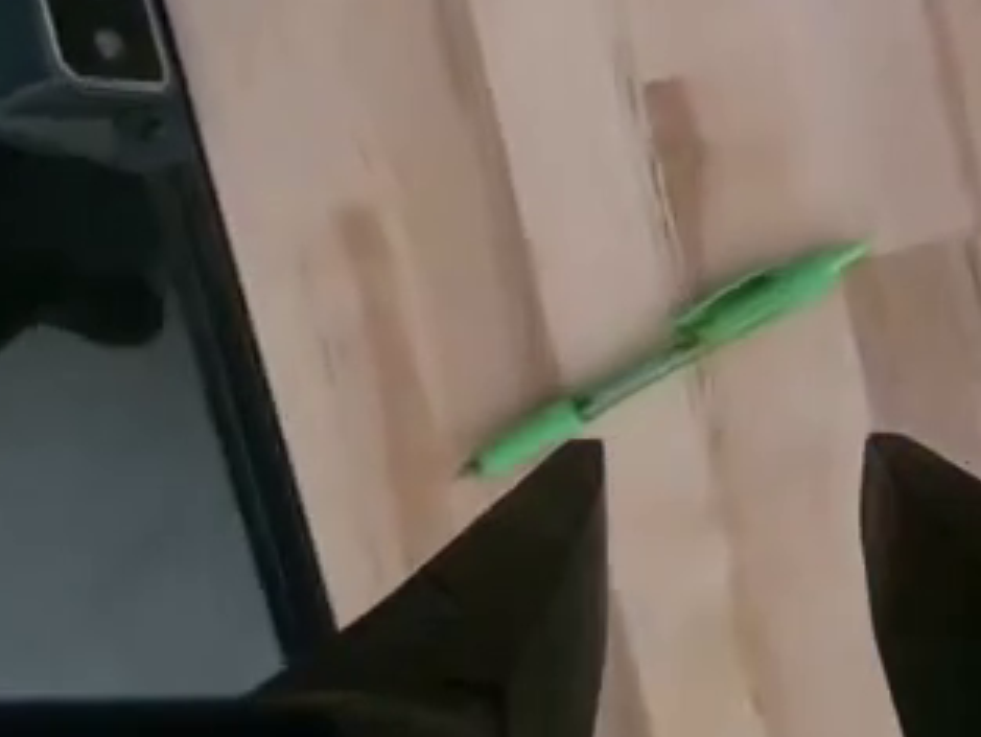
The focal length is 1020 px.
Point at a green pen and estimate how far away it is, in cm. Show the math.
Pixel: (666, 365)
Endpoints: (462, 468), (859, 241)
Span in pixels = √((859 - 462)² + (468 - 241)²) = 457 px
Physical span ≈ 13.7 cm
Distance from the camera = focal length · physical span / span in pixels = 1020 · 13.7 / 457 = 30.6 cm
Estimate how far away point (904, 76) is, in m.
0.285
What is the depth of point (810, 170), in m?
0.292
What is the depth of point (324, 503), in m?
0.328
